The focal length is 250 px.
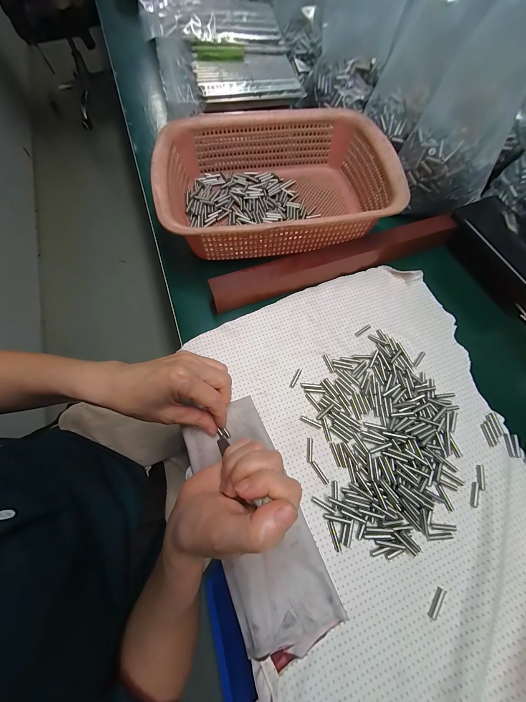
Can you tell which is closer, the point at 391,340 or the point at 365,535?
the point at 365,535

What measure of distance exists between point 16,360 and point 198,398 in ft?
0.661

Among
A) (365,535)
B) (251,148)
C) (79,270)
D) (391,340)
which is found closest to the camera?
(365,535)

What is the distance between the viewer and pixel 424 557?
0.219m

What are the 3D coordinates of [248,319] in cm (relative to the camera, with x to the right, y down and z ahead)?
(-1.8, -3.9, 30.8)

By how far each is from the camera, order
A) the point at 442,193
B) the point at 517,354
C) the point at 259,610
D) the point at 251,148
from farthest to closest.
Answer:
the point at 517,354
the point at 251,148
the point at 442,193
the point at 259,610

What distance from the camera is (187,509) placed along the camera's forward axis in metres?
0.172

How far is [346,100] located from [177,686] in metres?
0.751

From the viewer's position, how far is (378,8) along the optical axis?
33.6 cm

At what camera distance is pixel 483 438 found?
26.3 cm

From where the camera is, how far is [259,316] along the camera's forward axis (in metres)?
0.312

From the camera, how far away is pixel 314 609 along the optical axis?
0.200 meters

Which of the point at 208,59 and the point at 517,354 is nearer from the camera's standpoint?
the point at 208,59

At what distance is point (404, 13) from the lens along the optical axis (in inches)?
13.08

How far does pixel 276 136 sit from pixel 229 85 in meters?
0.084

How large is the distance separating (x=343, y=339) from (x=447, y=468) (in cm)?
16.7

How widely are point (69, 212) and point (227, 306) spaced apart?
1706 mm

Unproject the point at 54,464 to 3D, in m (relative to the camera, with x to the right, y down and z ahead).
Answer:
(-0.209, 0.114, 0.250)

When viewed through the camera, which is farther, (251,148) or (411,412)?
(251,148)

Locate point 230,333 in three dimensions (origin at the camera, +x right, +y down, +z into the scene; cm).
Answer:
(-3.9, -2.1, 29.9)

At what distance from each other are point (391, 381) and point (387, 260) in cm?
18.5

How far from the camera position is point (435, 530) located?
0.227 m

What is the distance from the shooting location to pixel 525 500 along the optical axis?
242mm
